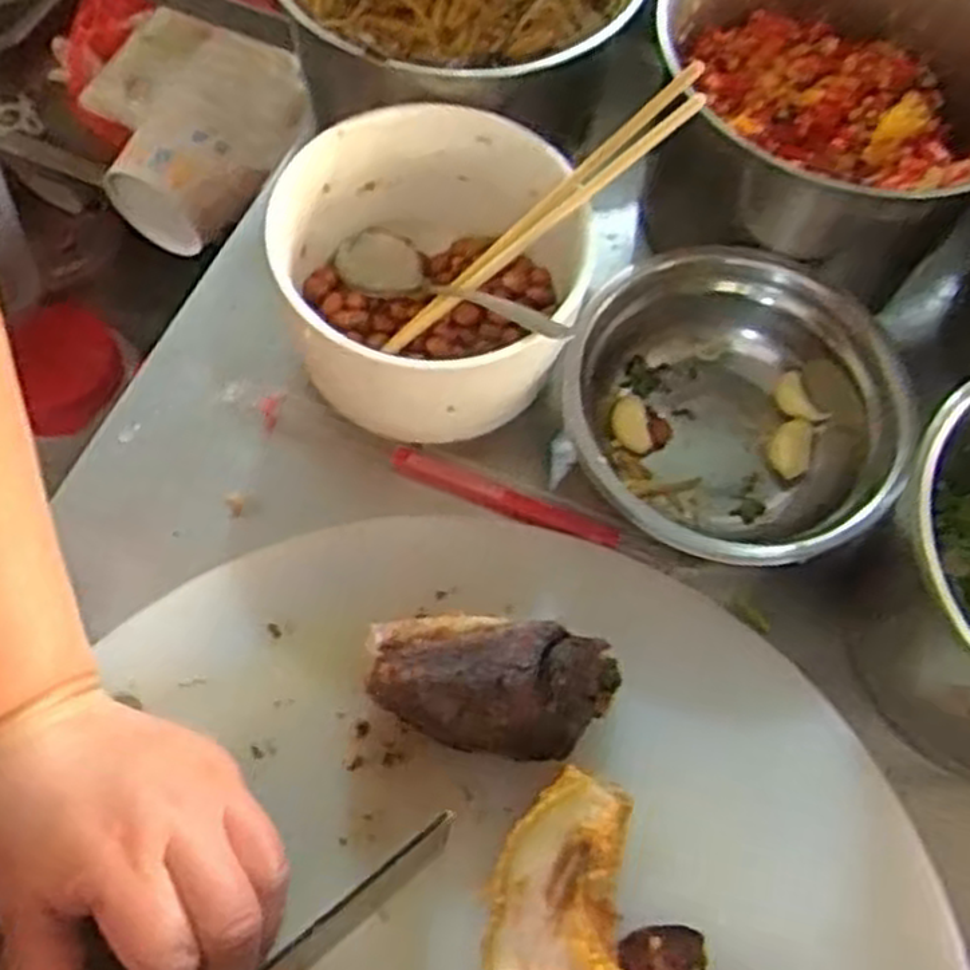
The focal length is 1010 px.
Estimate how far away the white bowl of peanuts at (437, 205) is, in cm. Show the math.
Edges: (428, 104), (428, 444)
True size ~ 15.2 cm
Size in pixels = 444 - 104 = 340 px
Distance = focal length * true size / size in pixels = 1010 * 15.2 / 340 = 45.2 cm
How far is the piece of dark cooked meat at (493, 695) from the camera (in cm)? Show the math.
Edges: (367, 676), (614, 697)
True size ~ 9.6 cm
Size in pixels = sqrt((614 - 367)**2 + (697 - 676)**2) = 248 px
Distance = focal length * true size / size in pixels = 1010 * 9.6 / 248 = 39.1 cm
